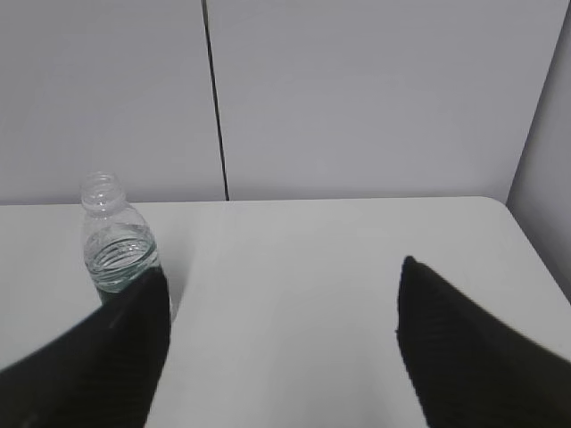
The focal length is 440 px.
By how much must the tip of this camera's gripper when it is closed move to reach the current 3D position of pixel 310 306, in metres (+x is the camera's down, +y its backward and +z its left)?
(0.090, -0.344, -0.026)

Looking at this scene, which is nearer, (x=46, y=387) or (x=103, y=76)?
(x=46, y=387)

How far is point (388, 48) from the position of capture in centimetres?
52.8

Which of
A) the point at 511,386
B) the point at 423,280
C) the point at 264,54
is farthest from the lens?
the point at 264,54

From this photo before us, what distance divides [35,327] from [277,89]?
0.378 meters

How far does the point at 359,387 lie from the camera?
393mm

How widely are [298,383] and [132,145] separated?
381 mm

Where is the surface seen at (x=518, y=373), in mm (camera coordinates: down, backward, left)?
(28, -69, -36)

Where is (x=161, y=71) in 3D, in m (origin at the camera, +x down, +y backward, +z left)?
(-0.154, -0.537, 0.153)

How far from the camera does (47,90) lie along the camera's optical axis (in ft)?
1.794

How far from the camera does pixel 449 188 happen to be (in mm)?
660

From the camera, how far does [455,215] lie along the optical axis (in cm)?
58.2

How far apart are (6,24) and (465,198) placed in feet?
2.004

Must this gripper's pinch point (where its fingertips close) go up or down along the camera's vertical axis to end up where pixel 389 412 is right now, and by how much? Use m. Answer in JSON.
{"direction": "down", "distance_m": 0.157}

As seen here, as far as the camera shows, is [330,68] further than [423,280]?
Yes

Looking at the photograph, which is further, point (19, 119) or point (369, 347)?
point (19, 119)

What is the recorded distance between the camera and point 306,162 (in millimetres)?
623

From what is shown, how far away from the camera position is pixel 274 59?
531 mm

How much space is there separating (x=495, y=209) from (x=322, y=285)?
27.4cm

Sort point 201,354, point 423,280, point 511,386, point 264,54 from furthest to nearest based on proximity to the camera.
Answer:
1. point 264,54
2. point 201,354
3. point 423,280
4. point 511,386

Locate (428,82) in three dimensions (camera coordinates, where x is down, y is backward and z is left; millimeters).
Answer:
(-146, -557, -179)

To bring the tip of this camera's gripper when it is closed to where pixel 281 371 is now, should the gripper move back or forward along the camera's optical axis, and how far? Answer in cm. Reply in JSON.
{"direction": "forward", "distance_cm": 28.5}

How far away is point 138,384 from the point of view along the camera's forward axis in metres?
0.098

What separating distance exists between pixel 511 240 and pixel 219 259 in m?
0.359

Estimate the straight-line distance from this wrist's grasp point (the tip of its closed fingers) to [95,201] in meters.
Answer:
0.274

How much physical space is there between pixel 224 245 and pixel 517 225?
14.79 inches

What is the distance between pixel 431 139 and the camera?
0.607 metres
